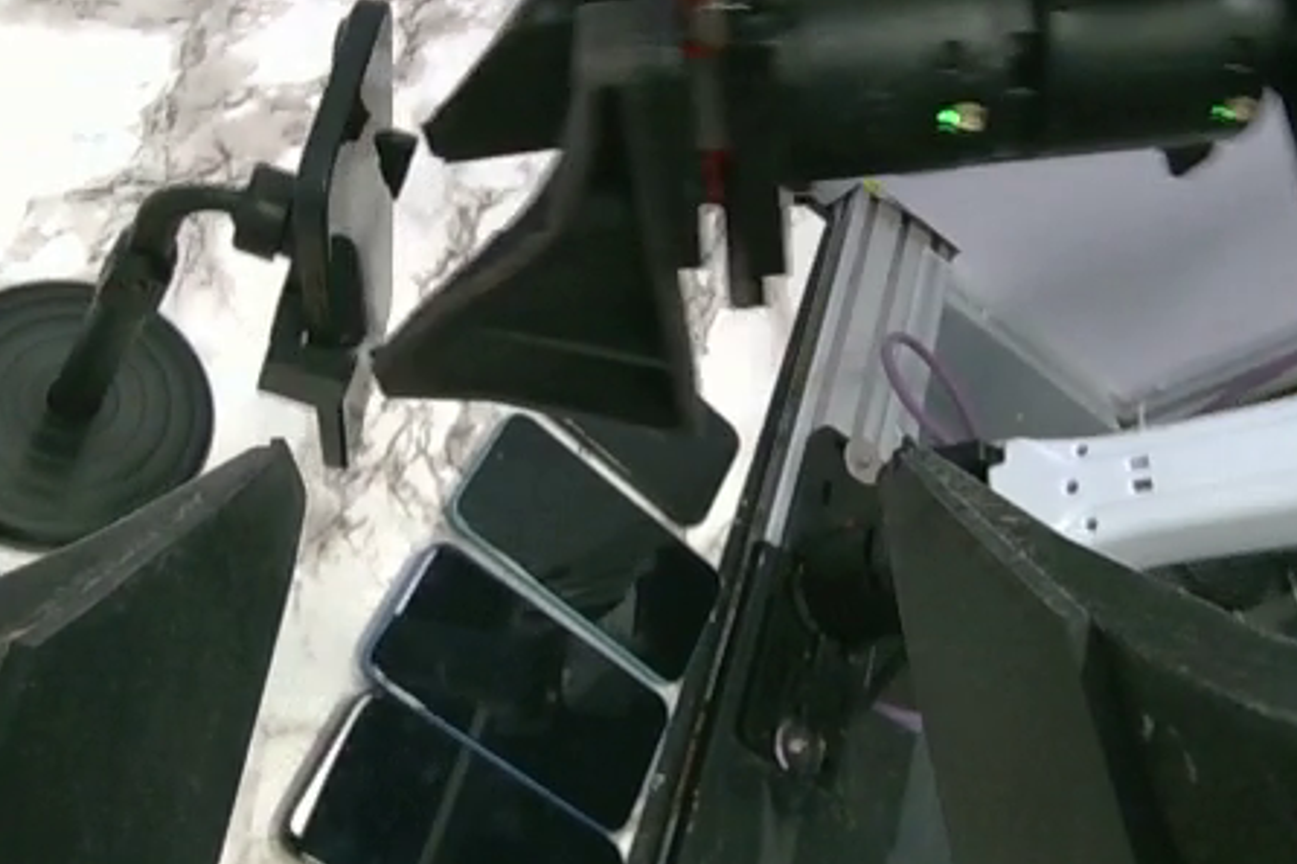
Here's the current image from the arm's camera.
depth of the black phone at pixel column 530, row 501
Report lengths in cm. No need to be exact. 55 centimetres
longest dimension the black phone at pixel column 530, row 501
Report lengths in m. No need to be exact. 0.15 metres
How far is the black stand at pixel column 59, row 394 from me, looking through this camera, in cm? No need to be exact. 43 centimetres
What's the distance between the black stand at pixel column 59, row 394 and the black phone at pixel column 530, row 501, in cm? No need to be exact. 21 centimetres
